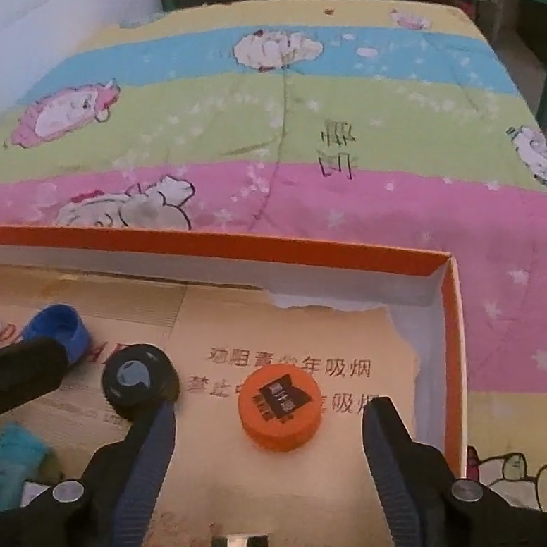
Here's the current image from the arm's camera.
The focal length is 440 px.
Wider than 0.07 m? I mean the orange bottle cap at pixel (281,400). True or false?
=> false
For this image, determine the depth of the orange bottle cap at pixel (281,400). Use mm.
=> 146 mm.
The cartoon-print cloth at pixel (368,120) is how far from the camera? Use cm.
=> Approximately 26.8 cm.
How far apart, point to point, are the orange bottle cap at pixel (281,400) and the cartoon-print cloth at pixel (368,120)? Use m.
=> The distance is about 0.204 m.
